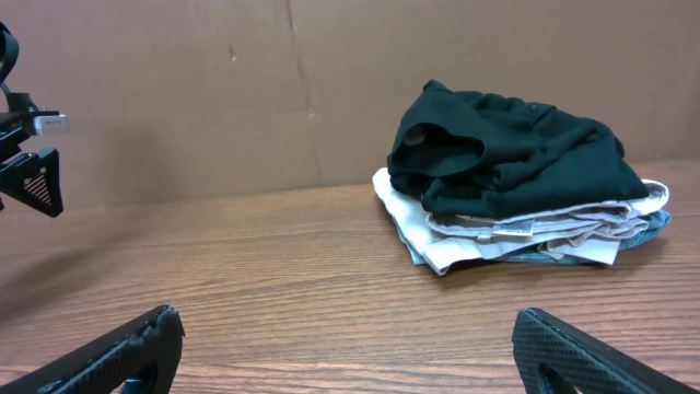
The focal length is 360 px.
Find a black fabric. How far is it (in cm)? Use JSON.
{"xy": [497, 158], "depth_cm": 33.9}
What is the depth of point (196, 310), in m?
0.388
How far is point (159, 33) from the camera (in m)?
0.537
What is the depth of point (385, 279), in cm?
39.3
